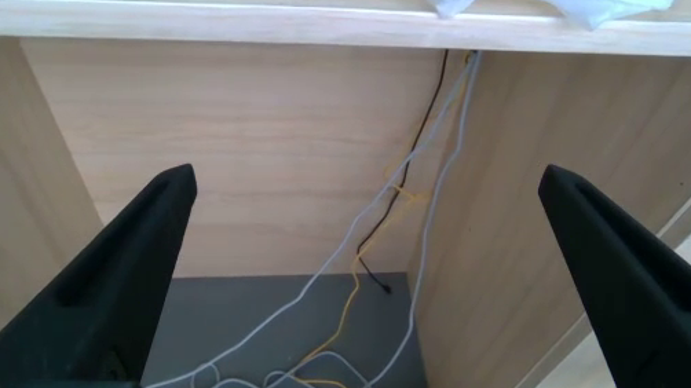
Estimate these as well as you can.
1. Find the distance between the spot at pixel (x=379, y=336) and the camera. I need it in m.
about 1.077 meters
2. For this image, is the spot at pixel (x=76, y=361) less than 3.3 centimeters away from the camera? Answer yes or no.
no
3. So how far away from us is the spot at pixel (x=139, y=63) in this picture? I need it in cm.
about 69.4 centimeters
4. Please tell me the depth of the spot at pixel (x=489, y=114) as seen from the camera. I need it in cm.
about 70.0 centimeters
